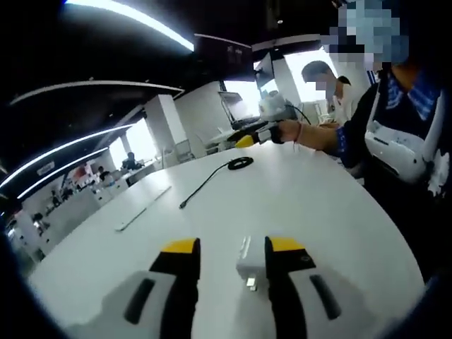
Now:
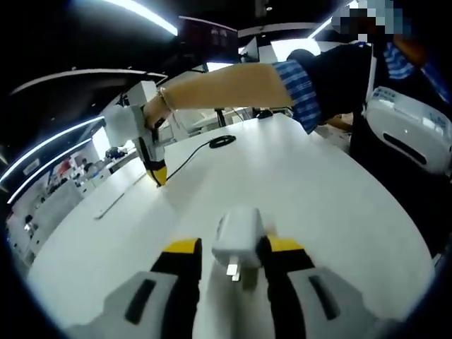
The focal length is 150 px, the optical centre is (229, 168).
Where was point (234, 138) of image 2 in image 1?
[252, 160]
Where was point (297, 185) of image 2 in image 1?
[307, 210]
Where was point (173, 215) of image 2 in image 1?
[196, 234]
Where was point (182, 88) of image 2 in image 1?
moved
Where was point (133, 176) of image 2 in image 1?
[153, 193]
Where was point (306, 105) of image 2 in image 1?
moved
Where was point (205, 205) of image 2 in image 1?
[225, 225]
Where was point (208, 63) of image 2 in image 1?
[225, 81]
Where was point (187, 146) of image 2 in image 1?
[206, 165]
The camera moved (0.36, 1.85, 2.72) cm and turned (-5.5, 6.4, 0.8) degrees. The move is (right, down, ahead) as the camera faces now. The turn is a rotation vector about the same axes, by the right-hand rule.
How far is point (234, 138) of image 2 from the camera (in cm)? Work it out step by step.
Match in image 1: (252, 160)
Lens distortion: small
With the camera's turn undone = (252, 160) rotated by (5.5, -6.4, -0.8) degrees = (235, 145)
Parallax in y = 145 - 138 = 7 px, too small to triangulate
Depth by eye ~ 50.5 cm
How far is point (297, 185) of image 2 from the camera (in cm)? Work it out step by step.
Match in image 1: (307, 210)
Lens distortion: too large to triangulate
Depth by eye ~ 18.4 cm
